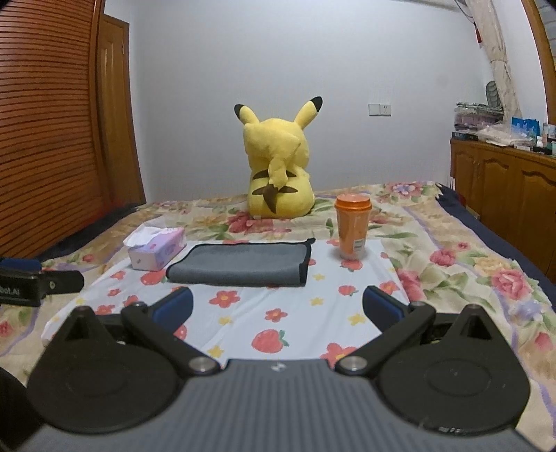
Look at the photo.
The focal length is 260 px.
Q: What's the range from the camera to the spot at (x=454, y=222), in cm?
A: 72.8 centimetres
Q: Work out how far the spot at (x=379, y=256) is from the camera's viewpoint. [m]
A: 0.558 metres
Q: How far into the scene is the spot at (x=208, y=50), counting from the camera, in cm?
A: 158.3 centimetres
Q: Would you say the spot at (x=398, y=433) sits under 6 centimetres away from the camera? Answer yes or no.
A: Yes
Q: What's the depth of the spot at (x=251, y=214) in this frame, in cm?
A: 93.3 centimetres
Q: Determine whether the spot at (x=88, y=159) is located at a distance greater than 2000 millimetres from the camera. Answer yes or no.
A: No
